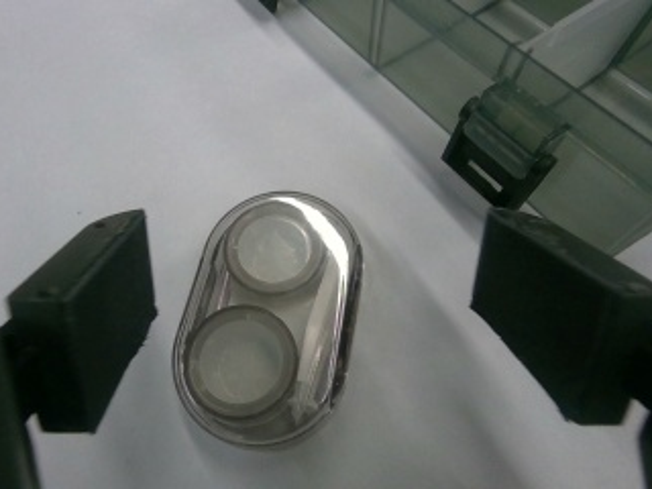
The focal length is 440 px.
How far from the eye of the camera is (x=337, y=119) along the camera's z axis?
152 millimetres

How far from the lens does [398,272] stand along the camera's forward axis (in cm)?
12.8

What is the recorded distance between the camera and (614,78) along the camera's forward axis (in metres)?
0.159

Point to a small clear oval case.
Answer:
[269,314]

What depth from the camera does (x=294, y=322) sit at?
105 millimetres

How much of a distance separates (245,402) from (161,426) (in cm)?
2.9

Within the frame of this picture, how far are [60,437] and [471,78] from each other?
142 mm

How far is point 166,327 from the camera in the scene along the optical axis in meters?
0.120

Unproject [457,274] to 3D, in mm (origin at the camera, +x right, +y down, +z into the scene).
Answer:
(36, 8, 128)

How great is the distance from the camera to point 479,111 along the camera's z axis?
11.7 centimetres

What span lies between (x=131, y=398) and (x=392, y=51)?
0.425ft

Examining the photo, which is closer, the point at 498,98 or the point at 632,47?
the point at 498,98

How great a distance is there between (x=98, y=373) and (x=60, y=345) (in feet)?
0.033

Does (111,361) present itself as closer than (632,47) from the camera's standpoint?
Yes

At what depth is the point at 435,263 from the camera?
0.423 ft

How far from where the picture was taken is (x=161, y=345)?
0.118 metres

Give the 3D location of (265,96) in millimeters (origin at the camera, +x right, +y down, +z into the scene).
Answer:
(-22, -53, 157)

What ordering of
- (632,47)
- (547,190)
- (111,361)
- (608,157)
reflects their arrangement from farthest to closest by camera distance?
(632,47)
(547,190)
(608,157)
(111,361)
